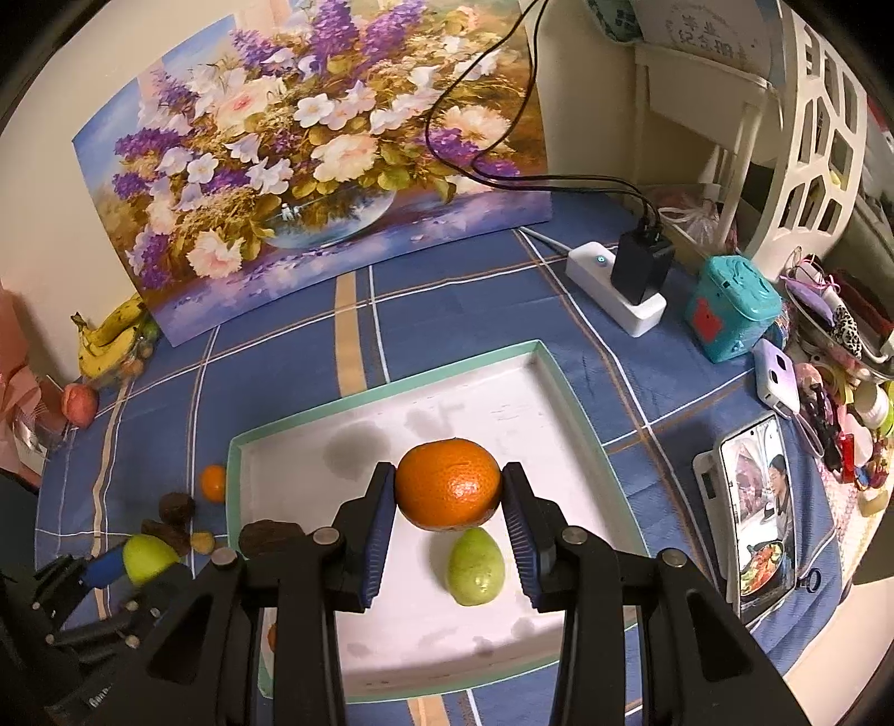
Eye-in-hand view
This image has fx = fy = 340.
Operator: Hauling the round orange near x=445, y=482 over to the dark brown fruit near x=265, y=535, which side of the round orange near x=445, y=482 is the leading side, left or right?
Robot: left
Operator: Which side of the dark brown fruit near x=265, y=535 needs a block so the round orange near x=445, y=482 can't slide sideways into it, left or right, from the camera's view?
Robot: right
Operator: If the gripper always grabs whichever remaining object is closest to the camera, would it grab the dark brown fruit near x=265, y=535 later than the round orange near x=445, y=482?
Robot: yes
